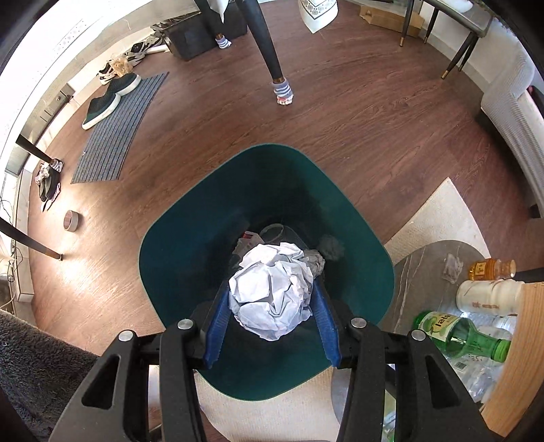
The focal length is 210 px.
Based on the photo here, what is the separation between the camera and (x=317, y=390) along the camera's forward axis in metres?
0.380

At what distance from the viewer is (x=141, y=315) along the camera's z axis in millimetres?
464

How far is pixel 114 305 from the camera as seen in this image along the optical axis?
1.562 ft

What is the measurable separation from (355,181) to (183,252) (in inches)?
16.63

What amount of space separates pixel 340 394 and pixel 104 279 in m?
0.708

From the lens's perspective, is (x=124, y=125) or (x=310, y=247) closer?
(x=310, y=247)

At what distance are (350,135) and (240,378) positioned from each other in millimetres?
598

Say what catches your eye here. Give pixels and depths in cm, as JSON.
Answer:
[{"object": "striped doormat", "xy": [119, 125], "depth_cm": 62.3}]

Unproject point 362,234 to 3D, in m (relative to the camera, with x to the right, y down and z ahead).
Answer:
(0.092, 0.005, 0.197)

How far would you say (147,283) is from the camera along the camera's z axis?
0.624 feet

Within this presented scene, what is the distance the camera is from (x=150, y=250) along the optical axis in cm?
20.7

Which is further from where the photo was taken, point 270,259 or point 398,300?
point 398,300

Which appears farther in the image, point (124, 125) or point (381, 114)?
point (124, 125)

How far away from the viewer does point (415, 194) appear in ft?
1.521

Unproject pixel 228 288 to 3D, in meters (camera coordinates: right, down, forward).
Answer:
(-0.023, 0.033, 0.111)

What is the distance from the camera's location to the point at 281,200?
35.0 centimetres

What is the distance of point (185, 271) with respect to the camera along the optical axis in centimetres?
29.5

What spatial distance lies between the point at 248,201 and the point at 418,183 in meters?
0.479
